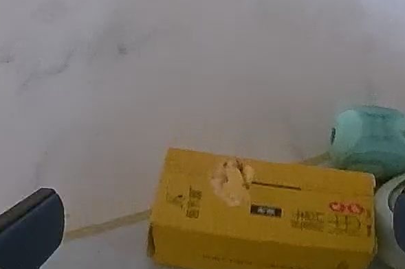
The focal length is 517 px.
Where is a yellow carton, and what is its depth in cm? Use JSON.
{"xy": [263, 224], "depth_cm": 15.7}
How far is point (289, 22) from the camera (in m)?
0.278
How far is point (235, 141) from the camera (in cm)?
22.0
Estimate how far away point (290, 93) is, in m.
0.241
